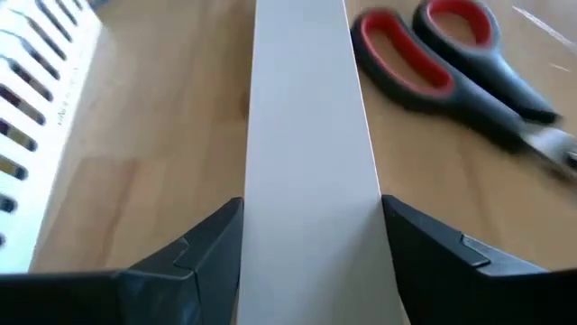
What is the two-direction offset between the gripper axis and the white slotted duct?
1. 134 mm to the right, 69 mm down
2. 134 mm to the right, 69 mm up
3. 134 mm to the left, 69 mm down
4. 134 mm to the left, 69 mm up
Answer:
4.
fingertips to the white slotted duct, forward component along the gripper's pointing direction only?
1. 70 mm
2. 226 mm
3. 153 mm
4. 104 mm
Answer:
1.
